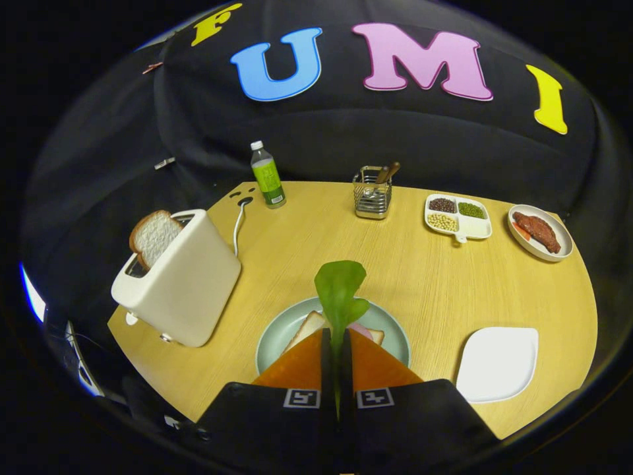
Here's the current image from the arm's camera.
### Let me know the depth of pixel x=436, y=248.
37.4 cm

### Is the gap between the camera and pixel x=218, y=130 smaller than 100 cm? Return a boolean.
True

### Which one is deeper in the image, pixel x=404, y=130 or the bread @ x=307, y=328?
Pixel x=404, y=130

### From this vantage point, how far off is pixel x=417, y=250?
38.0 cm

